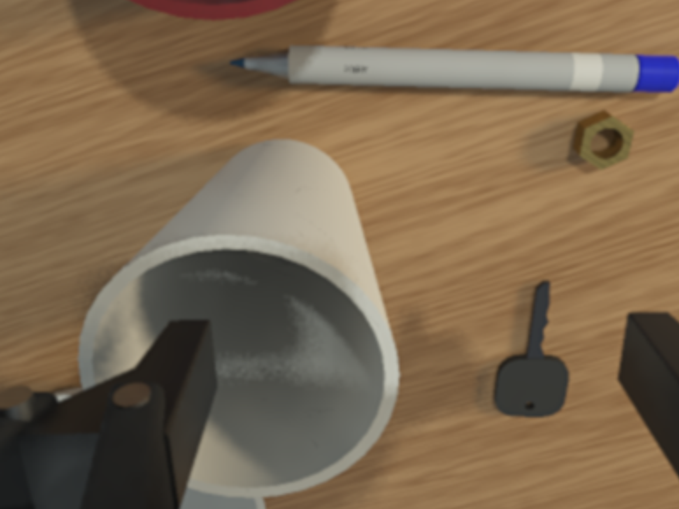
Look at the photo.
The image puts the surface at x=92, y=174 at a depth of 23.0 cm.
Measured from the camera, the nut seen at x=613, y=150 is 21.7 cm away.
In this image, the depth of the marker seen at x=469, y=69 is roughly 19.9 cm.
